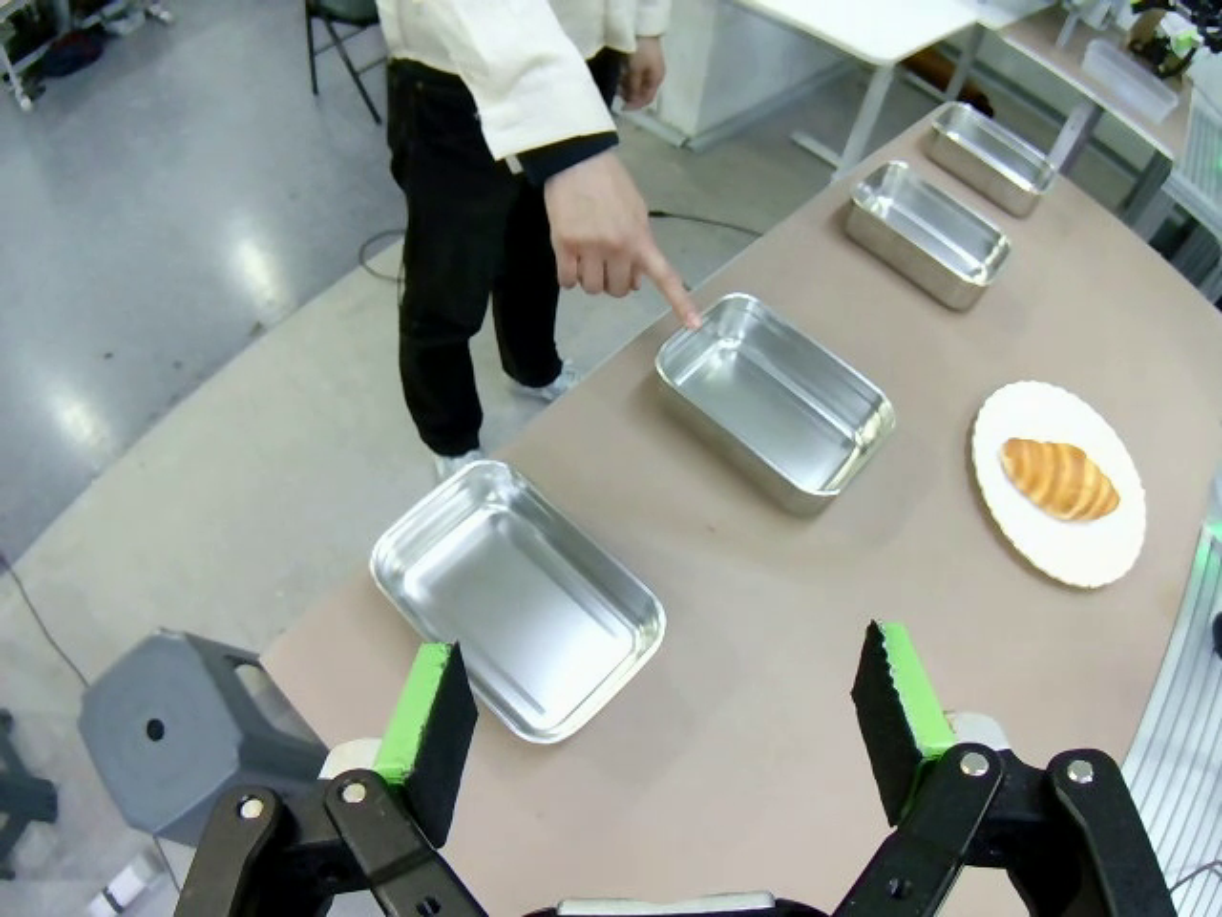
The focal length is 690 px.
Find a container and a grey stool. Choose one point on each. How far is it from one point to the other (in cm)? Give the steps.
Container: at (766, 396), depth ≈ 60.1 cm
Grey stool: at (176, 730), depth ≈ 81.3 cm
Difference in the image plane ≈ 88.5 cm
Depth difference = 81.3 − 60.1 = 21.2 cm
Straight-line distance = √(difference in the image plane² + depth difference²) = √(88.5² + 21.2²) = 91.0 cm
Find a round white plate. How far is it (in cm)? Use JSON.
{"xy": [1089, 554], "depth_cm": 53.7}
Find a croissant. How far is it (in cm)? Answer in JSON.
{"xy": [1058, 476], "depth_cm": 54.4}
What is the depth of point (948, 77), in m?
2.445
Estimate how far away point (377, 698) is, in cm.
45.1
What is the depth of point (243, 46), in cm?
246.6
